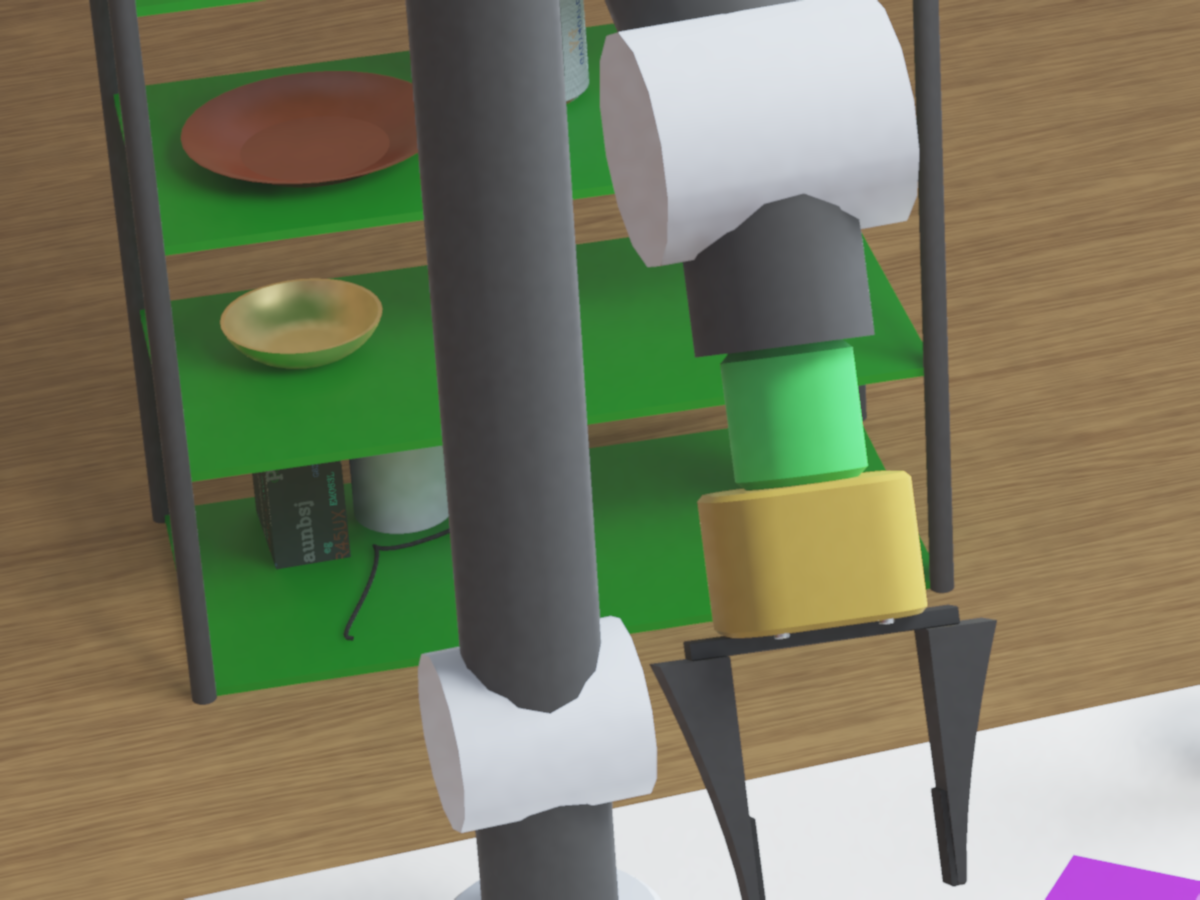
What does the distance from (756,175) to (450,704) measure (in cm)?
50.9

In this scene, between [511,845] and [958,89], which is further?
[958,89]

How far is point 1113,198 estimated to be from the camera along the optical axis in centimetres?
425.6

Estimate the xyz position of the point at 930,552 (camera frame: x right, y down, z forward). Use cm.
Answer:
(25.9, 8.0, 364.9)

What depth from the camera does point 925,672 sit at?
4.900 ft

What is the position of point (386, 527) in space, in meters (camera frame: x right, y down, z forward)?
(-0.174, 0.063, 3.780)

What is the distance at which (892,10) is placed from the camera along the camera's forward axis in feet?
15.277

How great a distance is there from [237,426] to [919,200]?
0.548 meters

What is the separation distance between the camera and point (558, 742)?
191.3 centimetres

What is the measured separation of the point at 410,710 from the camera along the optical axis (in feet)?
11.668

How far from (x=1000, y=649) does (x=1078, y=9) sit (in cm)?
121.6

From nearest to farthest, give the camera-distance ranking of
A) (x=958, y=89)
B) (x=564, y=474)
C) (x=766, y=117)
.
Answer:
(x=766, y=117), (x=564, y=474), (x=958, y=89)

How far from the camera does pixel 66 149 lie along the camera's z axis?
4485mm

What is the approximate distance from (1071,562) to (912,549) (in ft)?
7.349

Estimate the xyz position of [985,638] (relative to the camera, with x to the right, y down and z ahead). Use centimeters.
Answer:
(12.3, 6.0, 148.4)

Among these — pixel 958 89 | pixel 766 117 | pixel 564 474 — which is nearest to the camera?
pixel 766 117

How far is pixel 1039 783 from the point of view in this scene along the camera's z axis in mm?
2130

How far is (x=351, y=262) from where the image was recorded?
4234 millimetres

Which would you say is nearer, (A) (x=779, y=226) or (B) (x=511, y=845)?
(A) (x=779, y=226)

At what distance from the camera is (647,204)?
1470 mm

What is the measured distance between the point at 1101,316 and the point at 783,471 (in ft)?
8.595

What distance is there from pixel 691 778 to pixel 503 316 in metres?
1.660
